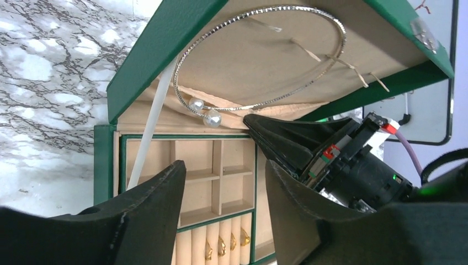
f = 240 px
Q: In order to align with the pearl-like bead at (195,103), should the arm translate left or right?
A: left
Q: how far is the black-rimmed whiteboard at (427,129) off the gripper centerline, left or right? In centimetres, please. No need to be exact.
A: 33 centimeters to the right
Q: How far in front of the tool tip does the pearl-like bead at (195,103) sit along the gripper's axis, ignoring sideways offset? In centimetres, please. No need to be exact.
A: roughly 6 centimeters
